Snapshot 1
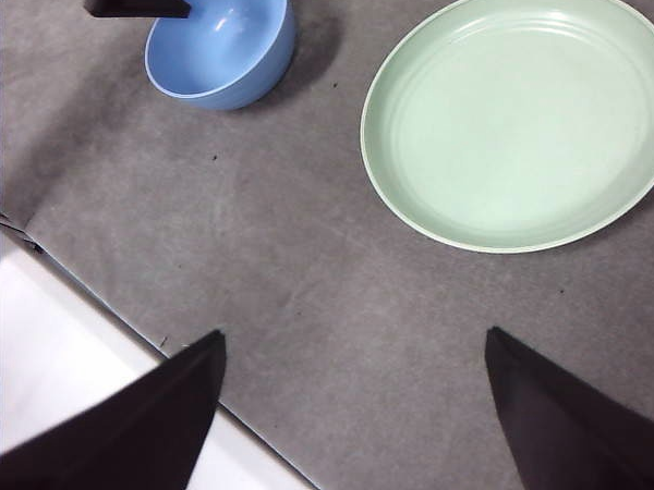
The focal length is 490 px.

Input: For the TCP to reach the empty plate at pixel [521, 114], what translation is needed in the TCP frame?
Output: Right 11.5 cm, then up 2.1 cm, then forward 24.4 cm
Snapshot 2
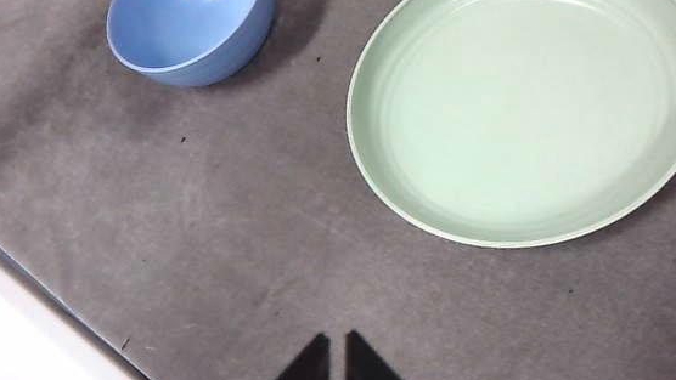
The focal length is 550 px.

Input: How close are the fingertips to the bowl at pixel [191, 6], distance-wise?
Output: Approximately 42.2 cm
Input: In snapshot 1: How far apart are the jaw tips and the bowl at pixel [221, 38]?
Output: Approximately 42.2 cm
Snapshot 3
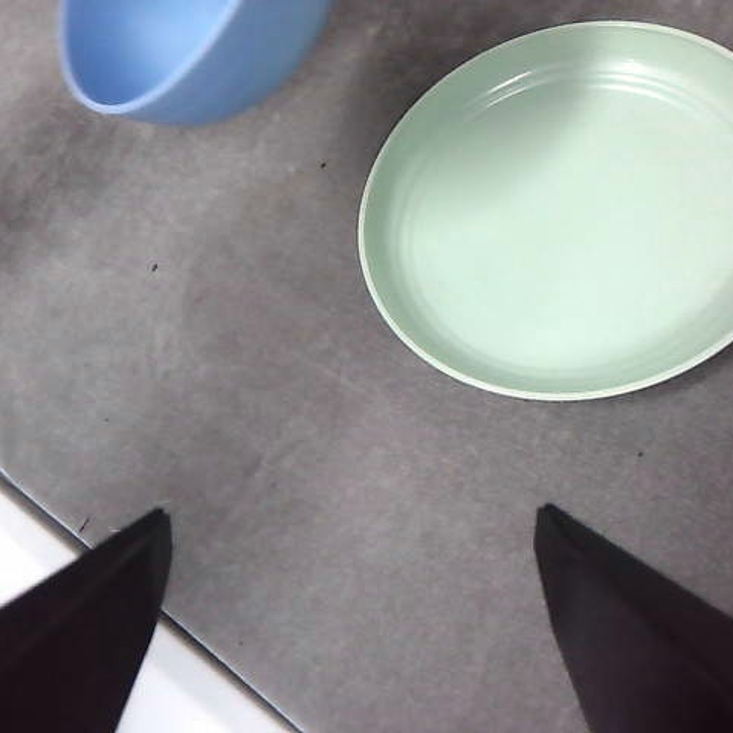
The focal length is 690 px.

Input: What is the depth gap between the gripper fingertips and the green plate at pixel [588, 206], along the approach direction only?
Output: Approximately 24.4 cm
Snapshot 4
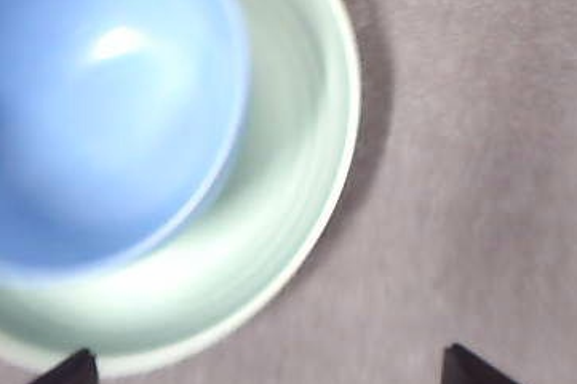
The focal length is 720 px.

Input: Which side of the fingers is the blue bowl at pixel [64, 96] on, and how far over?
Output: Left 9.2 cm
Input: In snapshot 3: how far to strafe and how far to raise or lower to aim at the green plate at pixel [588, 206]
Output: Right 11.7 cm, then up 2.1 cm
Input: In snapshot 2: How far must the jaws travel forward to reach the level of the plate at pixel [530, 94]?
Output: Approximately 24.3 cm
